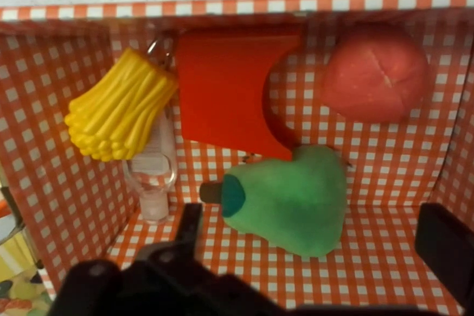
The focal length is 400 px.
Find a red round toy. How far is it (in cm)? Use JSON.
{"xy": [377, 74], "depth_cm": 18.7}
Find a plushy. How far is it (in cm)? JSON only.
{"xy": [285, 200], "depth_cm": 22.7}
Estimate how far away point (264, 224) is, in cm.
23.8
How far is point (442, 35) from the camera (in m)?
0.223
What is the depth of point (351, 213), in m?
0.286
